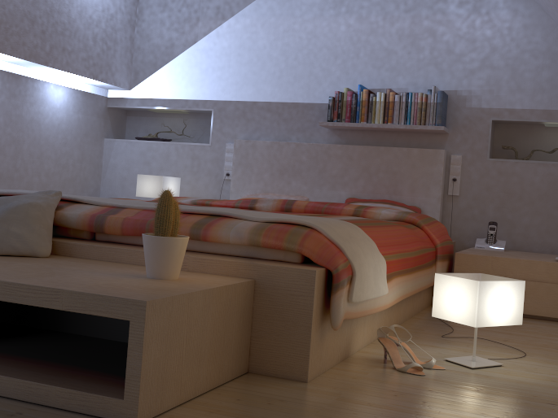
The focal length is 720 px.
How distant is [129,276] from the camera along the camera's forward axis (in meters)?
2.23

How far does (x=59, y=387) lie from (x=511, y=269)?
9.46 ft

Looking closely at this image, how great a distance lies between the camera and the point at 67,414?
1.84m

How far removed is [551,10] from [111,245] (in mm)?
3445

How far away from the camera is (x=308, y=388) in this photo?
2.24 meters

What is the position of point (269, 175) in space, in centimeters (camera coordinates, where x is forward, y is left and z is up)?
(554, 7, 26)

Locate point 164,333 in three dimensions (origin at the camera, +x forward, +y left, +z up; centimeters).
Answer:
(187, 29, -32)

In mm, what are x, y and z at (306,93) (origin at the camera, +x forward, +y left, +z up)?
(5541, -214, 895)

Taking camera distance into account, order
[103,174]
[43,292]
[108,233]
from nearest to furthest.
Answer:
[43,292]
[108,233]
[103,174]

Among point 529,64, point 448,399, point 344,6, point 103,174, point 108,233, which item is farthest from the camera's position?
point 103,174

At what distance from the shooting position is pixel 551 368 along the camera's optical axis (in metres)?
2.76

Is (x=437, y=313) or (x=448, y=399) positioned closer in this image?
(x=448, y=399)

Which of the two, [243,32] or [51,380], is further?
[243,32]

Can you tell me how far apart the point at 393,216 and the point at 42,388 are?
2617 millimetres

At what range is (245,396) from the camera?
2.11 m

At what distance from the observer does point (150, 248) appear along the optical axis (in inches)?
86.4

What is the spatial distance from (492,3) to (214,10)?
2.20 metres

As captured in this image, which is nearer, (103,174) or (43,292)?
(43,292)

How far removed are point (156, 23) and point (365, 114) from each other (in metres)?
2.07

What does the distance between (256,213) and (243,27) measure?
327 centimetres

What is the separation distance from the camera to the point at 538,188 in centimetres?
489

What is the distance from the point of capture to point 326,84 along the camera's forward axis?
18.0 ft

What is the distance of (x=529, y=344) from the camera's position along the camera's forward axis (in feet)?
10.6
